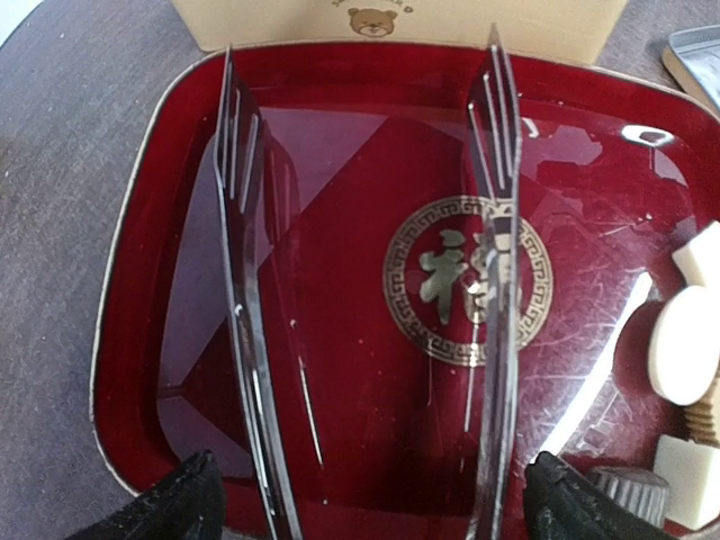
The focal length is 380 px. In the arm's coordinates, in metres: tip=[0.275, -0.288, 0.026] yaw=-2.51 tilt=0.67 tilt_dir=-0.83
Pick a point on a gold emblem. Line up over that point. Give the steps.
Gold emblem: at (446, 278)
Where the gripper would land: (377, 464)
Gap right in the picture ≈ 0.022 m
Gap up in the picture ≈ 0.058 m
Picture right, in the arm's axes = (cos(yaw), sin(yaw)) = (cos(-2.51), sin(-2.51)) = (-0.807, -0.590)
Picture up, in the arm's axes = (-sin(yaw), cos(yaw)) = (0.590, -0.807)
Move = gap right × picture right + gap up × picture up = 0.022 × (-0.807, -0.590) + 0.058 × (0.590, -0.807) = (0.016, -0.060) m
New position = tip + move = (0.275, -0.288) + (0.016, -0.060) = (0.291, -0.348) m
Distance to move = √(0.016² + (-0.060)²) = 0.062 m
Lined up before the move (within 0.02 m)? 0.062 ≥ 0.02, so no
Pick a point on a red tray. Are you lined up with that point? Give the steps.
Red tray: at (368, 185)
Where the gripper would land: (377, 464)
Gap right in the picture ≈ -0.003 m
Gap up in the picture ≈ 0.091 m
Picture right, in the arm's axes = (cos(yaw), sin(yaw)) = (cos(-2.51), sin(-2.51)) = (-0.807, -0.590)
Picture up, in the arm's axes = (-sin(yaw), cos(yaw)) = (0.590, -0.807)
Move = gap right × picture right + gap up × picture up = -0.003 × (-0.807, -0.590) + 0.091 × (0.590, -0.807) = (0.056, -0.072) m
New position = tip + move = (0.275, -0.288) + (0.056, -0.072) = (0.331, -0.360) m
Distance to move = √(0.056² + (-0.072)²) = 0.091 m
Lined up (within 0.02 m)? 0.091 ≥ 0.02, so no
